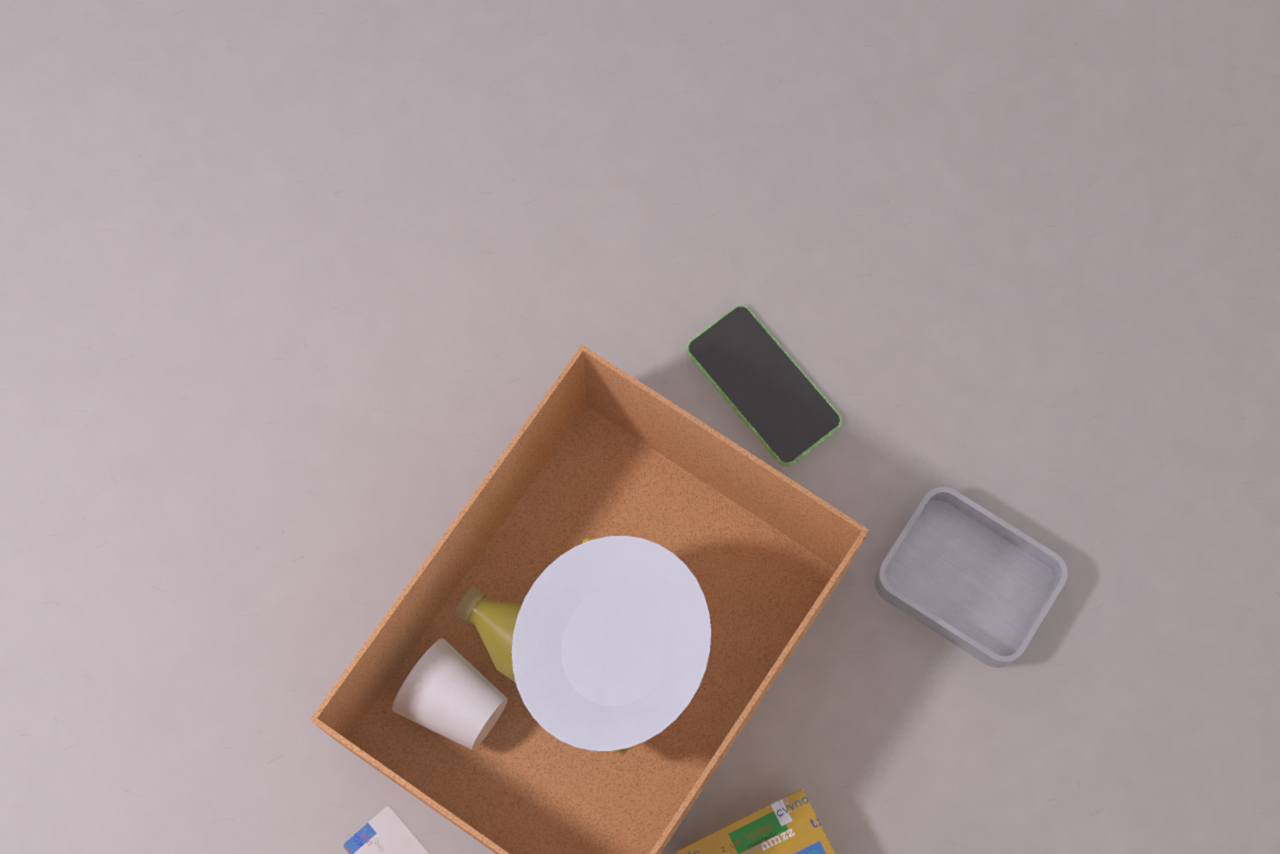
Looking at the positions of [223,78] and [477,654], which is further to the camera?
[223,78]

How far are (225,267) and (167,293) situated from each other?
0.06 m

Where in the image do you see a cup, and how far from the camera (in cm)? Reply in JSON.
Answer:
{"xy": [450, 697], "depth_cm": 164.7}

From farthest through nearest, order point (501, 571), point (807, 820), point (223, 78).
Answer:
point (223, 78)
point (501, 571)
point (807, 820)

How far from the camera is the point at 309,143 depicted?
188.0 centimetres

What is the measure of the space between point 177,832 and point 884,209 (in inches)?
35.63

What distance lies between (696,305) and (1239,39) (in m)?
0.64

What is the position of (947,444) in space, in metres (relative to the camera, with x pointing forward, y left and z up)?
(1.795, -0.297, -0.017)

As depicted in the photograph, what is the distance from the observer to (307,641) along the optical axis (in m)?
1.74

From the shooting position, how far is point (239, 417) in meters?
1.80

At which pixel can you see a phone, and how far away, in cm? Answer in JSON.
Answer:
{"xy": [763, 385], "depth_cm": 180.2}

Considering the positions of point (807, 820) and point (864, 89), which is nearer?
point (807, 820)

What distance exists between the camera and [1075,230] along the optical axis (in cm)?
185.8

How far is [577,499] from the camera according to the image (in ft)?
5.82

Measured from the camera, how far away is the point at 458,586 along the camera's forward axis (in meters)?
1.75

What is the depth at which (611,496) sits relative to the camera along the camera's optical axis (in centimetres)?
177.5

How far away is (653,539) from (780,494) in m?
0.17

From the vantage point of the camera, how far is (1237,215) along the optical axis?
1864mm

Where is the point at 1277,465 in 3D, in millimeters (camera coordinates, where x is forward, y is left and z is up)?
(1790, -615, -37)
